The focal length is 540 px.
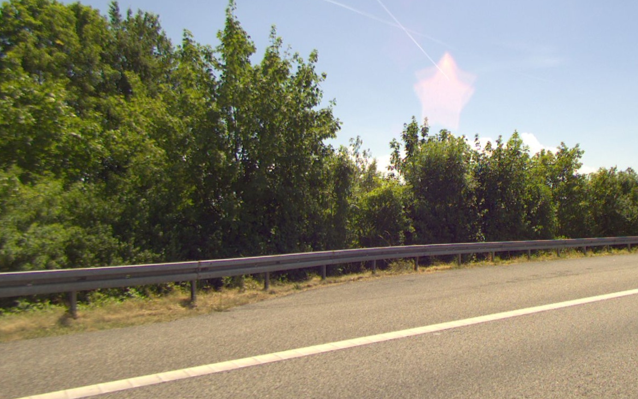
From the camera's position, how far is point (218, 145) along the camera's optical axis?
14971 millimetres

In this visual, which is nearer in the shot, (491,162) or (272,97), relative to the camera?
(272,97)

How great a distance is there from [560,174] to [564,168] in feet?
2.75

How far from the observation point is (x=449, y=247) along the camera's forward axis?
16.4 meters

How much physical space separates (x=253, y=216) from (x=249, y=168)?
1.66 m

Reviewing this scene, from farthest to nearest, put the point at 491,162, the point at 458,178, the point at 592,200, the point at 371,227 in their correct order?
the point at 592,200
the point at 491,162
the point at 458,178
the point at 371,227

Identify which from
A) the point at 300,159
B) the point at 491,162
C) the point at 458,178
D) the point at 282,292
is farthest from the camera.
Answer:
the point at 491,162

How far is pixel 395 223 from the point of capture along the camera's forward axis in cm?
1886

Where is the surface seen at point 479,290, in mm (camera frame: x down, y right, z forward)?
(1731, 3183, 10383)

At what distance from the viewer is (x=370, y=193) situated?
19.2 m

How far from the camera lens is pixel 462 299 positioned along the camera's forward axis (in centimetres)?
931

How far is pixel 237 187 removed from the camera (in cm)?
1435

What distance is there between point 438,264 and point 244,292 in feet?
26.0

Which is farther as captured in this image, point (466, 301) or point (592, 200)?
point (592, 200)

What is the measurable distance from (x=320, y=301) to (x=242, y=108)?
7.16 meters

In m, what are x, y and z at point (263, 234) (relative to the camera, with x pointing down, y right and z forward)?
(0.91, -1.46, 14.75)

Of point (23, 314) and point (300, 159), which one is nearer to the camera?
point (23, 314)

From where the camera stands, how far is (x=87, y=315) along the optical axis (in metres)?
8.58

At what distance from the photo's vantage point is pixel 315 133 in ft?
51.1

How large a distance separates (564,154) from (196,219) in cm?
2359

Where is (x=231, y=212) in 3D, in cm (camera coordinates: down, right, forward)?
(32, -207, 1343)

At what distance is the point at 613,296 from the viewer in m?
9.39

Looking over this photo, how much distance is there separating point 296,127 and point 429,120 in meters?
10.5
